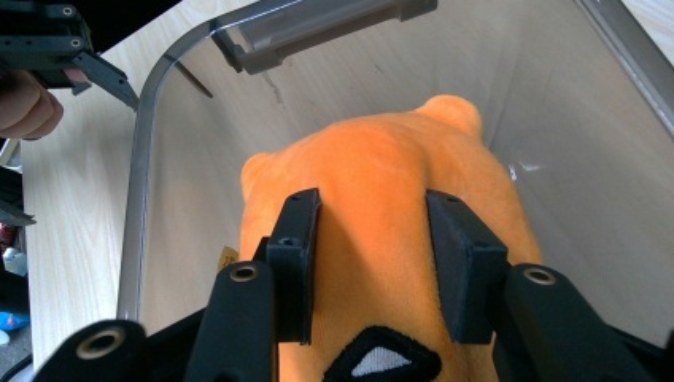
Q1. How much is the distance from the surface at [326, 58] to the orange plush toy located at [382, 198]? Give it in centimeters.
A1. 22.9 cm

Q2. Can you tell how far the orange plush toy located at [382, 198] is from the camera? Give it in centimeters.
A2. 9.4 cm

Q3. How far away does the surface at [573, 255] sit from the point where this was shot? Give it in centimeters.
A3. 19.0 cm

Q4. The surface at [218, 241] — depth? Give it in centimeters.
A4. 25.6 cm

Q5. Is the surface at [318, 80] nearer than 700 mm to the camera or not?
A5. yes

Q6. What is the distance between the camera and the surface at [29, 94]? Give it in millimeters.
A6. 234 mm

